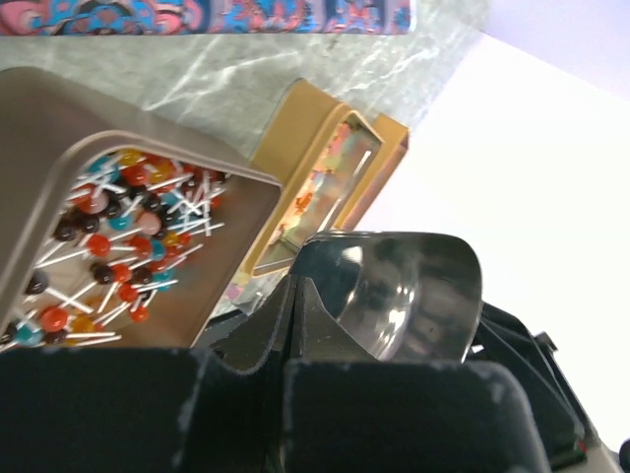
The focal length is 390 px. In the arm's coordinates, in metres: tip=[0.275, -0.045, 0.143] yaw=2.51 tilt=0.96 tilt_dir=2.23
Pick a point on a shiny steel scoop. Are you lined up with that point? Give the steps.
Shiny steel scoop: pixel (401, 324)
Going straight down, the gripper lands at: (73, 121)
Offset right in the picture ~ 0.034 m
Offset up in the picture ~ -0.072 m
Picture right, in the arm's axes = (cos(yaw), sin(yaw)) = (cos(2.51), sin(2.51)) = (-0.807, 0.590)
Picture up, in the arm's axes = (-sin(yaw), cos(yaw)) = (-0.590, -0.807)
Move = offset right * picture right + offset up * picture up = 0.034 * (-0.807, 0.590) + (-0.072) * (-0.590, -0.807) = (0.015, 0.078) m
Target = tip + move = (0.275, -0.045) + (0.015, 0.078) = (0.290, 0.033) m
Length of the move = sqrt(0.015**2 + 0.078**2) = 0.079 m
Lined up (within 0.02 m)? 0.079 >= 0.02, so no
